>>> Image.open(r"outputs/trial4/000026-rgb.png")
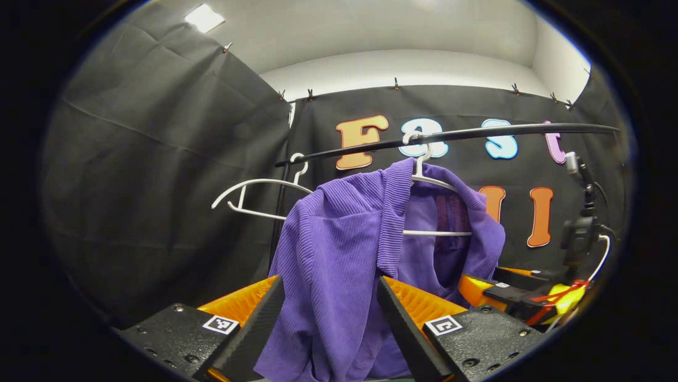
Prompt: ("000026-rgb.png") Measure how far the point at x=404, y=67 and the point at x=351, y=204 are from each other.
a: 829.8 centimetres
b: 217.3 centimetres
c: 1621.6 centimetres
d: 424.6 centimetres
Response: b

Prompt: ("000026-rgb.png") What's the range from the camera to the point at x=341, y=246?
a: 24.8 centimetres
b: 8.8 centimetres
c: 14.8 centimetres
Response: a

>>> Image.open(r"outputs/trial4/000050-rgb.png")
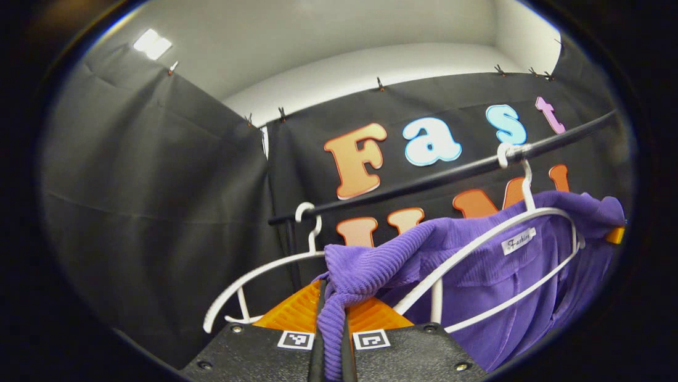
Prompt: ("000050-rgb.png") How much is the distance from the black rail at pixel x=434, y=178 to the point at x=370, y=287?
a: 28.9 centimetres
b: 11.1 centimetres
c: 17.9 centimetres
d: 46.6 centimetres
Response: c

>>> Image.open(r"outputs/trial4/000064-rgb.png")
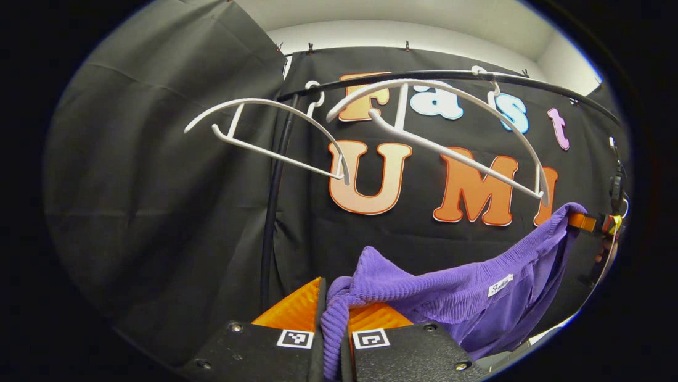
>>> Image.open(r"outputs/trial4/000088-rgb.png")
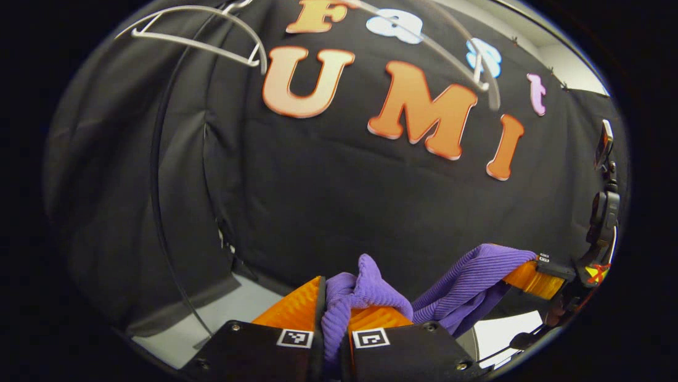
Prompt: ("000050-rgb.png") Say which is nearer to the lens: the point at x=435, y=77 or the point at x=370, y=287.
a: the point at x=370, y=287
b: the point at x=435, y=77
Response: a

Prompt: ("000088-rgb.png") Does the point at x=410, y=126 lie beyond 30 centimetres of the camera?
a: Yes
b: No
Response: a

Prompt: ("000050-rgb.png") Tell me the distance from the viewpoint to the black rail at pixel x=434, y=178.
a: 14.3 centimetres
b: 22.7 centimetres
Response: b

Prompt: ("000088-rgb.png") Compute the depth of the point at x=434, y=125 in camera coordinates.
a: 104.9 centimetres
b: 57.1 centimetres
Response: b

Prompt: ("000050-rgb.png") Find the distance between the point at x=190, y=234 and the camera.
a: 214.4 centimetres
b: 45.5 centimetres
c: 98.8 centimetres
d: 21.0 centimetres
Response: b

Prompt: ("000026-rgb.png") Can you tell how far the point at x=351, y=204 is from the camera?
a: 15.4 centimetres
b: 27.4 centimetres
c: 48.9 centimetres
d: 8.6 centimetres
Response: b

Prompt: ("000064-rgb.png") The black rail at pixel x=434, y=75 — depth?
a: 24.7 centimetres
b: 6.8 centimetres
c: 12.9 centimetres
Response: a

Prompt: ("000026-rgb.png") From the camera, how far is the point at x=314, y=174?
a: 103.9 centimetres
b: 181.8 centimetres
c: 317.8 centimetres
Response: a

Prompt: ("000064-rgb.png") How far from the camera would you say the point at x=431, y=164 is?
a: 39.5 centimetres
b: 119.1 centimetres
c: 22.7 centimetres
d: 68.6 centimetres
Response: d

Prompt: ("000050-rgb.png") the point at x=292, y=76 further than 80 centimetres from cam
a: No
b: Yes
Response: b

